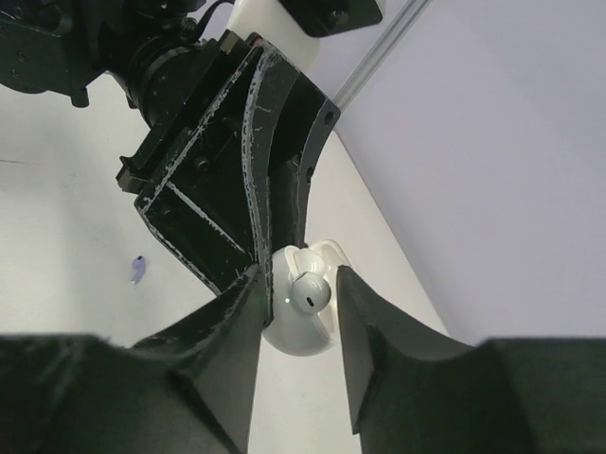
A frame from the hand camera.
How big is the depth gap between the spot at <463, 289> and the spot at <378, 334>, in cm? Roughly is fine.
about 61 centimetres
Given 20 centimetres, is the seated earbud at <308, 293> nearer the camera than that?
yes
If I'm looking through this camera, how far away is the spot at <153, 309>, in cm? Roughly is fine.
about 40 centimetres
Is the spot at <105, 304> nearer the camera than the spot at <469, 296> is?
yes
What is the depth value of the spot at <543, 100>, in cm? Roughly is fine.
about 59 centimetres
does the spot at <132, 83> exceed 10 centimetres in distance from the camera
yes
